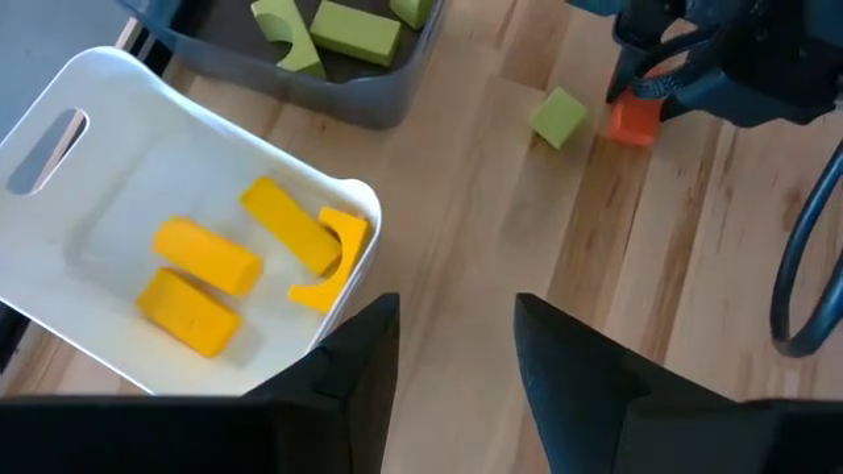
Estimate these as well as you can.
Would pushing the small green block at (560, 113) to the left, as seen from the camera, move it toward the light green block at (277, 26)?

yes

If this image loads line by line from the top down, which of the small green block at (560, 113) or the light green block at (277, 26) appears on screen first?

the light green block

In a horizontally flipped copy of this image, which side of the small green block at (560, 113) would the light green block at (277, 26) be on, right or left?

right

Imagine arms parked at each side of the frame. Which arm, right or left, would need to stretch less to reach the grey bin at (206, 28)?

left

Is the strip of image to the left of the grey bin at (206, 28) wider than the strip to its right?

no

